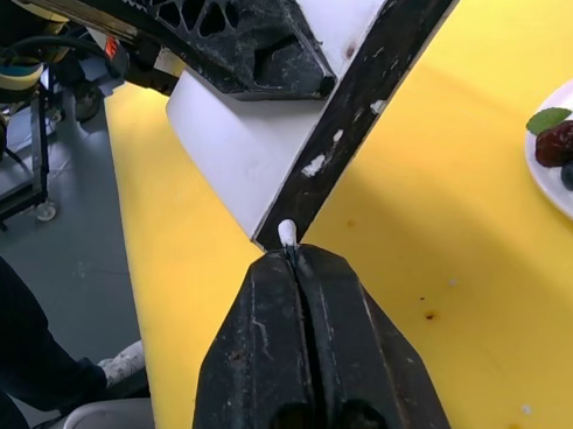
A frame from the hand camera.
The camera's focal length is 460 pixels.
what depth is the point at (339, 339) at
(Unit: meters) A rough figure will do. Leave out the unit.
0.06
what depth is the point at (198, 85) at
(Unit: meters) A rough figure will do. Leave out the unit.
0.13
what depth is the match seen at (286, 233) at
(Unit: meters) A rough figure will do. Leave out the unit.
0.10
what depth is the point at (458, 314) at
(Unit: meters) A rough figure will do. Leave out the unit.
0.17
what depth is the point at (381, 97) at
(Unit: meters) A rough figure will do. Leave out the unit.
0.10
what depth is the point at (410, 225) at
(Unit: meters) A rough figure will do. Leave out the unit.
0.21
